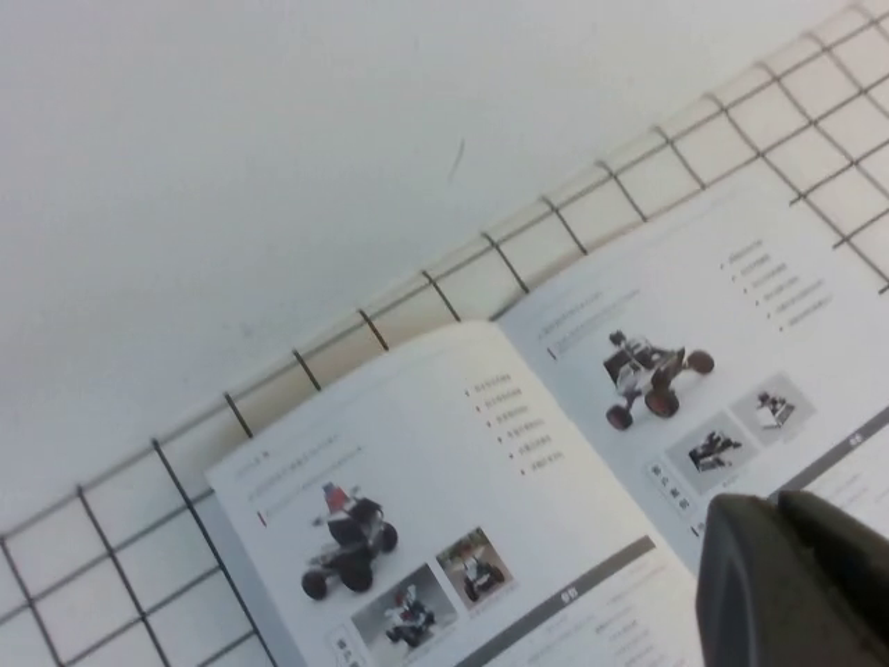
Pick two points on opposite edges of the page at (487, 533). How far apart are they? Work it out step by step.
True span ≈ 20.6 cm
Endpoints: (286, 627), (613, 476)
Span in pixels = √((613 - 286)² + (627 - 476)²) = 360 px
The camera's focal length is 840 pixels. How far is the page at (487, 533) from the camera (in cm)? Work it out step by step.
Depth = focal length × true span / span in pixels = 840 × 20.6 / 360 = 48.1 cm
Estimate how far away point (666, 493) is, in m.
0.49
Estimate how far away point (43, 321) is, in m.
0.39
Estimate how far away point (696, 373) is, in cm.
52.7
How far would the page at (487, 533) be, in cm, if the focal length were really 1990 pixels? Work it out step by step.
Depth = focal length × true span / span in pixels = 1990 × 20.6 / 360 = 113.9 cm
